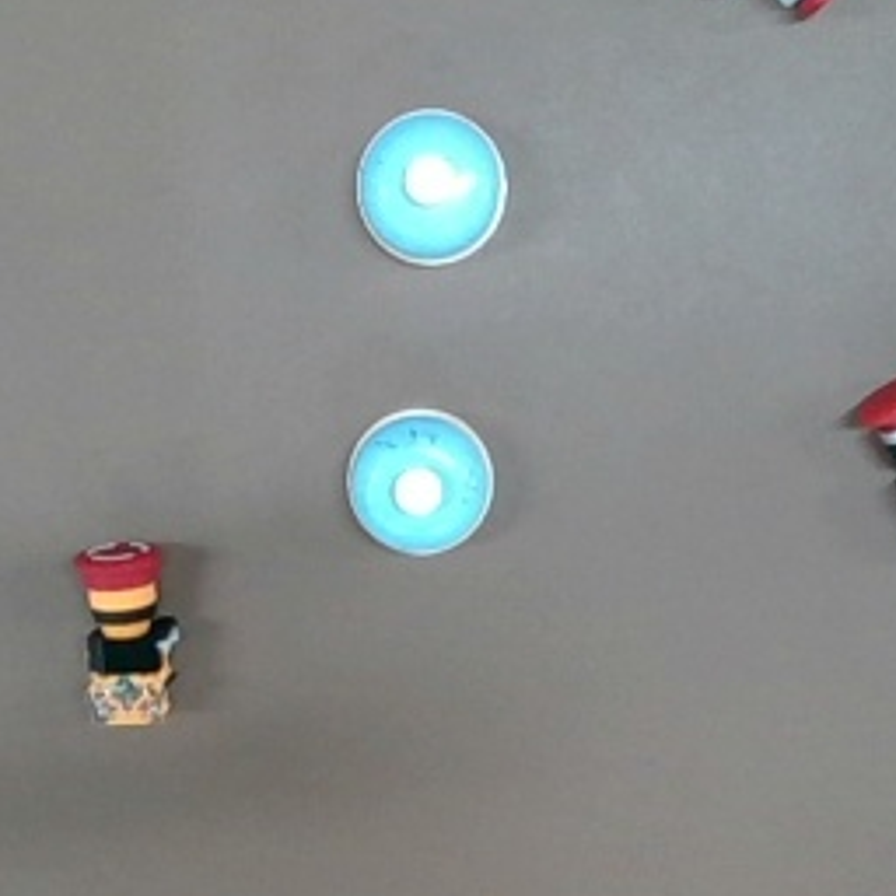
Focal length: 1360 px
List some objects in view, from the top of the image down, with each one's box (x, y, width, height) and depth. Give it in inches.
- light blue round cup: [357, 108, 151, 158]; 21.5 in
- light blue round cup: [346, 410, 148, 146]; 22.3 in
- toy figurine with red hat: [74, 542, 104, 182]; 23.4 in

